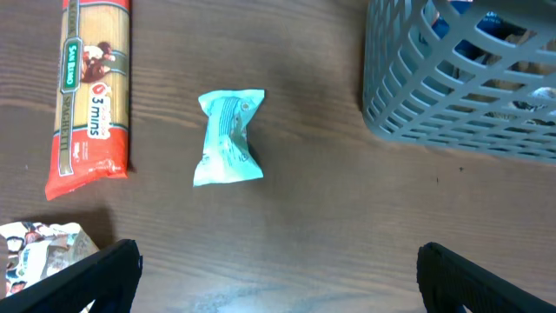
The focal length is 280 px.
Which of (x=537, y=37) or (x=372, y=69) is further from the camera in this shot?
(x=372, y=69)

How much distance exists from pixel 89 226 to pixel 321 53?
379 mm

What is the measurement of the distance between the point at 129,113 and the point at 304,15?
29.1cm

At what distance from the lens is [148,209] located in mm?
340

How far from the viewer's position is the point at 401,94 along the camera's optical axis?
25.1cm

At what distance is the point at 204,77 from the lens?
0.392 meters

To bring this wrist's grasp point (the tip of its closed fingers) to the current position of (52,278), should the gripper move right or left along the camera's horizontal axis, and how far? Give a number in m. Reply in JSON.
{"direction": "left", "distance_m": 0.053}

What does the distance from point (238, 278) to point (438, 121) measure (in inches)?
10.67

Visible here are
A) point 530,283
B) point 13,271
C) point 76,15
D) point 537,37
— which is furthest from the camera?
point 76,15

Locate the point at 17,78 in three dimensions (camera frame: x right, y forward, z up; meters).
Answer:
(-0.354, 0.377, 0.105)

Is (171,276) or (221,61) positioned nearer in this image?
(171,276)

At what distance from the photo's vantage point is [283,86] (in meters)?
0.395

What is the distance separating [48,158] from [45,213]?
0.068m

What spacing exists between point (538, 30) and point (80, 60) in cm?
44.3

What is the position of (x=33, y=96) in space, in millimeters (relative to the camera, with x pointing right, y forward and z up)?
(-328, 371, 81)

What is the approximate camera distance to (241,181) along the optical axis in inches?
14.00

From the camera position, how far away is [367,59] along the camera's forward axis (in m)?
0.368

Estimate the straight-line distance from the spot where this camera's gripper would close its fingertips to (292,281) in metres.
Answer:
0.258

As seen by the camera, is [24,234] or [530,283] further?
[530,283]

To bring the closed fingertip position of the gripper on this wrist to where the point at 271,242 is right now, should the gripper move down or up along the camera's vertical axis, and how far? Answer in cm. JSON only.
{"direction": "down", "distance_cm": 6.8}

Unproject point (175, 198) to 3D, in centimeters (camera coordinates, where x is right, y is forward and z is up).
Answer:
(-12.9, 34.6, -5.1)

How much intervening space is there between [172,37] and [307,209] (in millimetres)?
309

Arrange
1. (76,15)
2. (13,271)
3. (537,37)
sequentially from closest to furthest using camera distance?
(537,37) < (13,271) < (76,15)

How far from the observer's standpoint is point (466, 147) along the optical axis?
1.152ft

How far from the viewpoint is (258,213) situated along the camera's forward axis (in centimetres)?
34.6

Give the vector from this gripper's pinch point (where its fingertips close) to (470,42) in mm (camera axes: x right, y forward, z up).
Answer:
(112, 67, 100)

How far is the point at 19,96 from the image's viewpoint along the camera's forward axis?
370 mm
